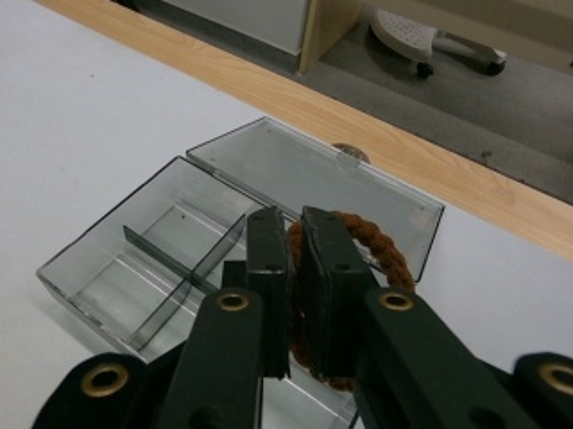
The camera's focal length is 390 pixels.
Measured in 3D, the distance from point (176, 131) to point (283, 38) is 124 centimeters.
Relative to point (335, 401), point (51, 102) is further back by 13 centimeters.
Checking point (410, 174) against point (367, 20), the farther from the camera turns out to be point (367, 20).
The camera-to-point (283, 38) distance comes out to 144 centimeters.
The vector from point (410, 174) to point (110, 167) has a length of 28 centimeters.
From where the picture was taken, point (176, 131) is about 35 centimeters away.
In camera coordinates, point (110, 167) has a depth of 31 centimeters.
